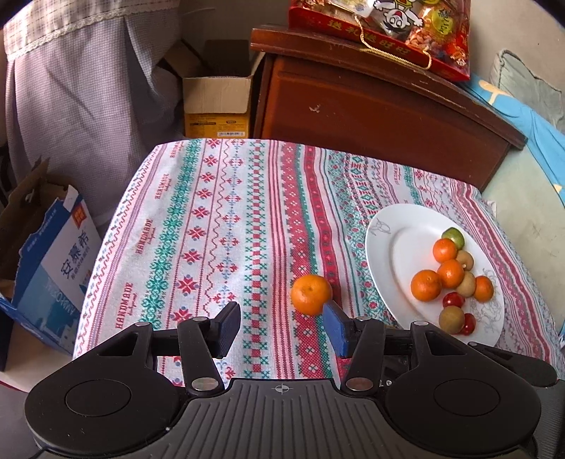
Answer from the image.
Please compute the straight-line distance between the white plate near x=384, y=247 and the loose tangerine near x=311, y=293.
The distance from the white plate near x=384, y=247 to the loose tangerine near x=311, y=293 is 108 millimetres.
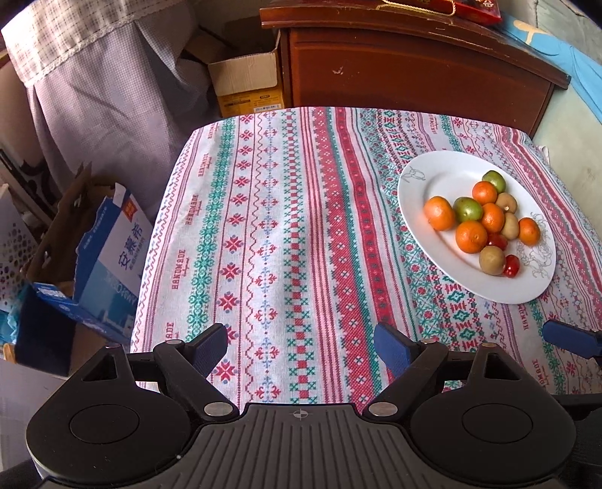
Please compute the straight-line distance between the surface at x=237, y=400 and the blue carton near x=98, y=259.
The distance from the surface at x=237, y=400 to the blue carton near x=98, y=259 is 352 millimetres.
